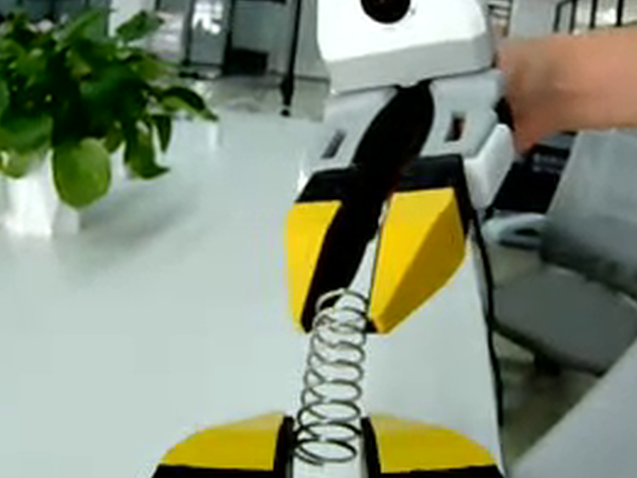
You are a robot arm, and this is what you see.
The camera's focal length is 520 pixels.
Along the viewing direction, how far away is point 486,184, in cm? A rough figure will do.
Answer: 18cm
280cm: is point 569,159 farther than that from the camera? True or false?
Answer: false
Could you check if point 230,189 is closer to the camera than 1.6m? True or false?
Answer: true
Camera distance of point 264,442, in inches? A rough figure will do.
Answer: 4in
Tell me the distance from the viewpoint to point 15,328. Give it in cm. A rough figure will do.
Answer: 43cm
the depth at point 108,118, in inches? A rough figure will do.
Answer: 22in
